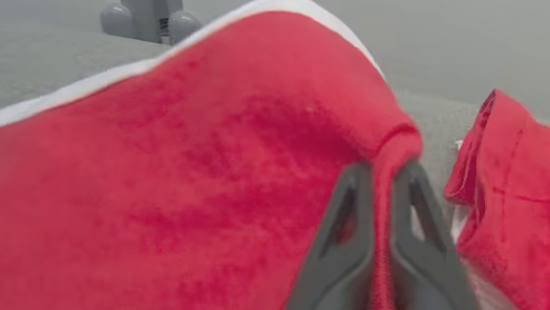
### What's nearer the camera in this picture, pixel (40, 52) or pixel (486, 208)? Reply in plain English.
In the depth comparison of pixel (40, 52) and pixel (486, 208), the closer one is pixel (486, 208).

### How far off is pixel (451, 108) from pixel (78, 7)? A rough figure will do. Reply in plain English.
In the real scene, pixel (78, 7) and pixel (451, 108) are separated by 51 cm, point to point.

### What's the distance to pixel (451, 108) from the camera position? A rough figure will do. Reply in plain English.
From the viewpoint of this photo, pixel (451, 108) is 32 cm away.

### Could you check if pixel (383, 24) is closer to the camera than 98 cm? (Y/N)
Y

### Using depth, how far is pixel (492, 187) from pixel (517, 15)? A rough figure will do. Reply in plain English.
The distance of pixel (492, 187) from pixel (517, 15) is about 40 cm.

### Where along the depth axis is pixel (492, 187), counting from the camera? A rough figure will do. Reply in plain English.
Pixel (492, 187) lies at roughly 19 cm from the camera.

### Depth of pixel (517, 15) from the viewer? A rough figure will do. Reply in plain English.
From the lens, pixel (517, 15) is about 51 cm away.

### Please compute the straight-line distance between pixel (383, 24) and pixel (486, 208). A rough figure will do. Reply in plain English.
The real-world distance between pixel (383, 24) and pixel (486, 208) is approximately 43 cm.

